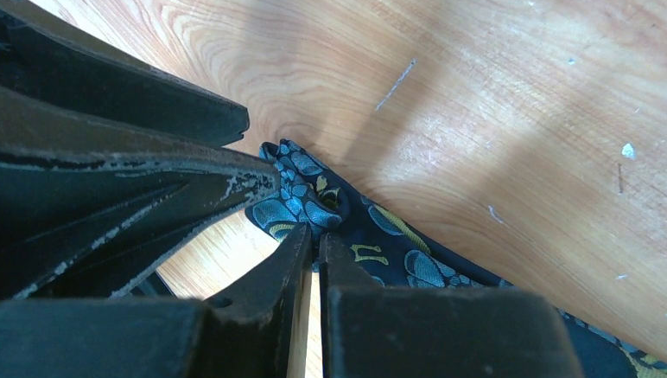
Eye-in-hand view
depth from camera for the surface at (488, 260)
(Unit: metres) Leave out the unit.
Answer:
0.129
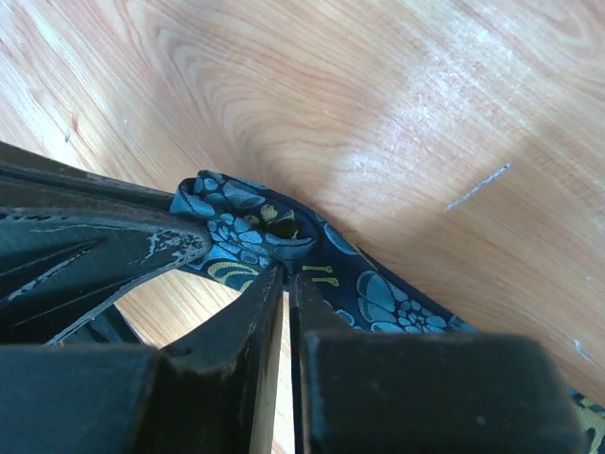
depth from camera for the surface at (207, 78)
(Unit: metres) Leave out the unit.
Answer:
0.162
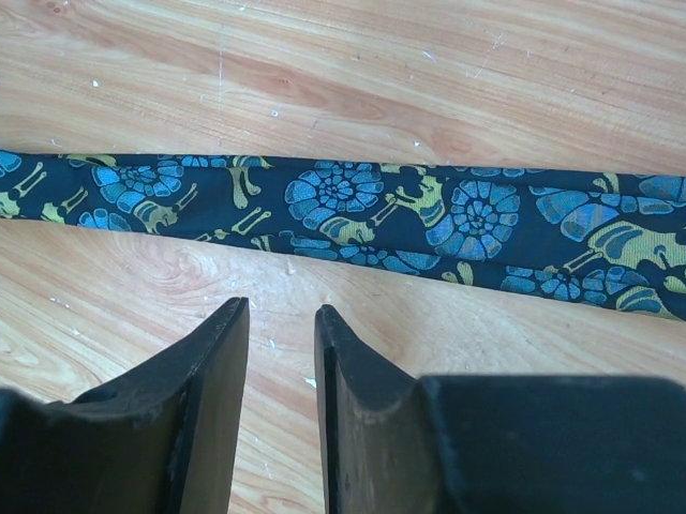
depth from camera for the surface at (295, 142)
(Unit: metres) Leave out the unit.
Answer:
0.219
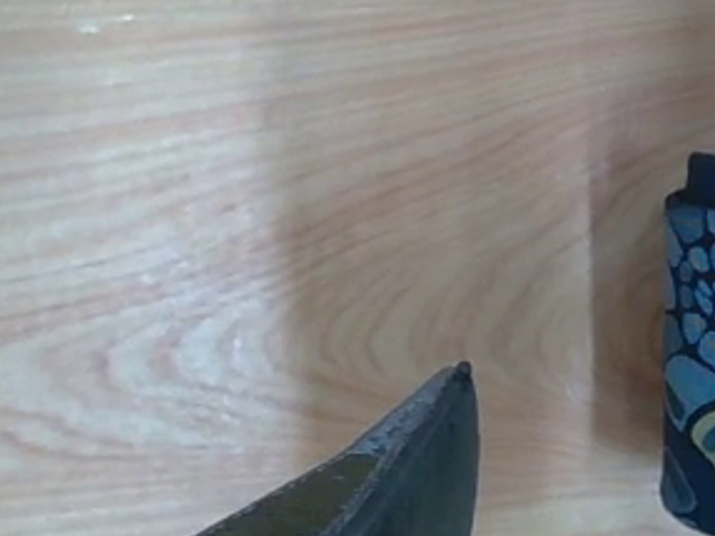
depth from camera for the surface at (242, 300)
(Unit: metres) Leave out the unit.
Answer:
0.202
